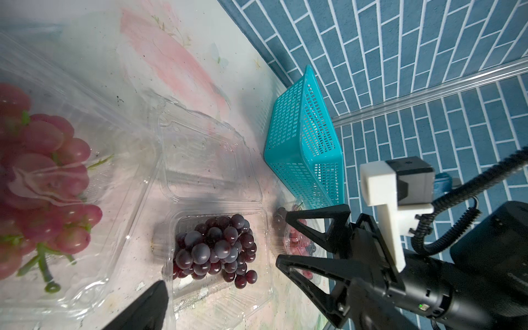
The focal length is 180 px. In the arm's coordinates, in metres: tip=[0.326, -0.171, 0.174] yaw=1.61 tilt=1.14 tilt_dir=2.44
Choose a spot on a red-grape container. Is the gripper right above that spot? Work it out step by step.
Red-grape container: at (61, 285)
Going straight down, the gripper lands at: (123, 256)
Error right in the image ≈ -0.042 m
Error up in the image ≈ -0.017 m
Image right, in the arm's axes = (cos(yaw), sin(yaw)) = (cos(1.61), sin(1.61)) = (-0.039, 0.999)
Image up, in the arm's axes = (-sin(yaw), cos(yaw)) = (-0.999, -0.039)
Move = error right * image right + error up * image up = -0.042 * (-0.039, 0.999) + (-0.017) * (-0.999, -0.039) = (0.019, -0.041) m
Goal = tip + move = (0.326, -0.171) + (0.019, -0.041) = (0.345, -0.212) m
Length of the move = sqrt(0.019^2 + (-0.041)^2) = 0.045 m
Lined up (within 0.02 m)? 0.045 >= 0.02, so no
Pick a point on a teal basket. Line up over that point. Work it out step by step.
Teal basket: at (303, 155)
Going straight down, the gripper lands at: (123, 256)
Error right in the image ≈ 0.217 m
Error up in the image ≈ 0.144 m
Image right, in the arm's axes = (cos(yaw), sin(yaw)) = (cos(1.61), sin(1.61)) = (-0.039, 0.999)
Image up, in the arm's axes = (-sin(yaw), cos(yaw)) = (-0.999, -0.039)
Move = error right * image right + error up * image up = 0.217 * (-0.039, 0.999) + 0.144 * (-0.999, -0.039) = (-0.152, 0.211) m
Goal = tip + move = (0.326, -0.171) + (-0.152, 0.211) = (0.174, 0.040) m
Length of the move = sqrt((-0.152)^2 + 0.211^2) = 0.260 m
Lined up before the move (within 0.02 m)? 0.260 >= 0.02, so no
